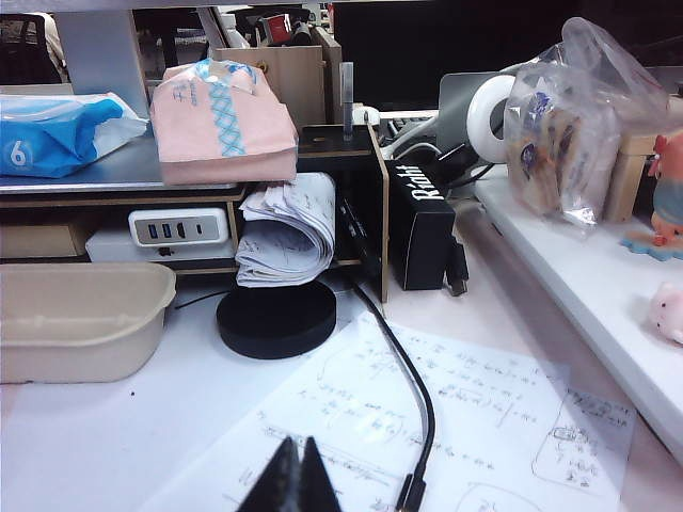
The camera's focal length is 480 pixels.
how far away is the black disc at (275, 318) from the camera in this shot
39.4cm
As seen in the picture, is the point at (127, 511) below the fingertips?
yes
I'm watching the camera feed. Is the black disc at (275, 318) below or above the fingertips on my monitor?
above
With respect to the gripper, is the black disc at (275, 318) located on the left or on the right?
left
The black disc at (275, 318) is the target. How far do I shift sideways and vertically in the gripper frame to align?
left 5.5cm, down 16.9cm
